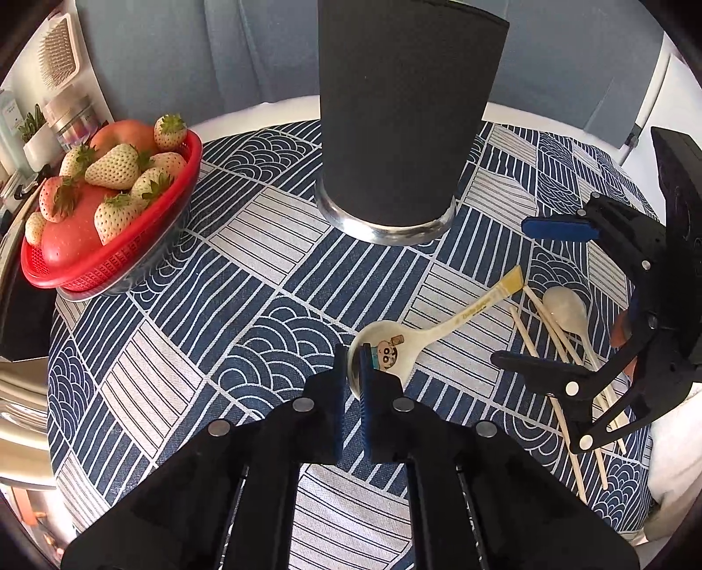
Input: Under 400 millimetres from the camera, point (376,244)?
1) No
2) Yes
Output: 2
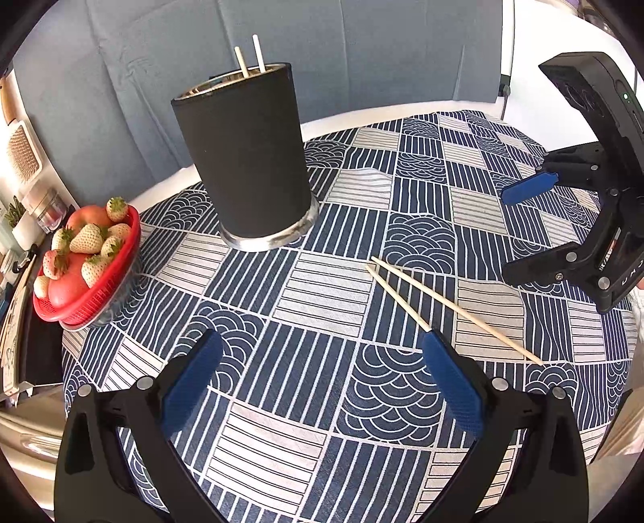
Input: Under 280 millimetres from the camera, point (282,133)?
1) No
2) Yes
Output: 2
